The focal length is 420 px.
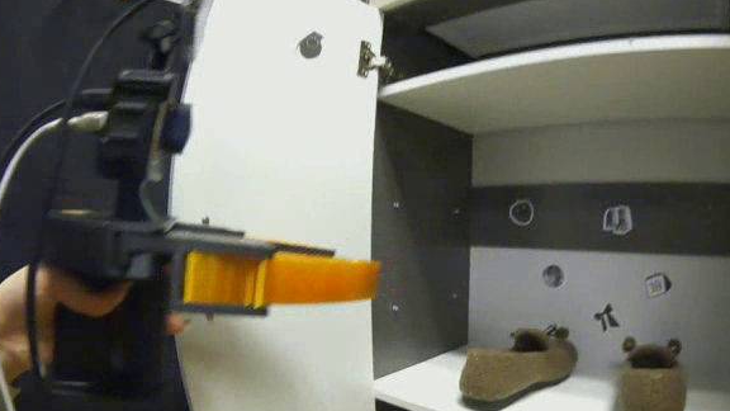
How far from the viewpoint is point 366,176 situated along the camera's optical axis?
0.526 metres

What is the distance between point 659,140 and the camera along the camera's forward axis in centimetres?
49.6

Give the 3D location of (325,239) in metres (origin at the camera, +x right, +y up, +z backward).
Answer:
(-0.047, -0.043, -0.470)

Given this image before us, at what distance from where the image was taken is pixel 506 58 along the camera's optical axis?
43.9 cm

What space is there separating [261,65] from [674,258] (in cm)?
62.6

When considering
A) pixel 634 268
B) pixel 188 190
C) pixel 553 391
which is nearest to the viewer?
pixel 188 190

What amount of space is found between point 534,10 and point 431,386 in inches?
25.74

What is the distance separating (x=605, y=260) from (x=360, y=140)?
42.0cm

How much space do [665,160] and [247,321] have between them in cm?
62.1

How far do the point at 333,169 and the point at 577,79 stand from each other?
1.069ft

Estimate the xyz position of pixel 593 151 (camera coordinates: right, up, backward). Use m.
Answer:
(0.362, 0.111, -0.575)

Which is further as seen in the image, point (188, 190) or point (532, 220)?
point (532, 220)

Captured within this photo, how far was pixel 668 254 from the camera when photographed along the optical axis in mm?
465

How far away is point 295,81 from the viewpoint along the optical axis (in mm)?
459

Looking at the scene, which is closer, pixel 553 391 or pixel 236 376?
pixel 236 376

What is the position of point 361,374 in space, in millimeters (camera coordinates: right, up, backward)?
(-12, -242, -475)

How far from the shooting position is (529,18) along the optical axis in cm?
55.8

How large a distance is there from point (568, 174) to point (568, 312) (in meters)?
0.261

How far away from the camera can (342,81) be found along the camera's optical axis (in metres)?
0.510

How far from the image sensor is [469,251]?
0.715 m

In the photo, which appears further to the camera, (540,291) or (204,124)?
(540,291)

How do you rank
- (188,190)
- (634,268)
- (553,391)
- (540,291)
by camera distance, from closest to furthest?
(188,190) → (553,391) → (634,268) → (540,291)

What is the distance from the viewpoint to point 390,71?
568mm
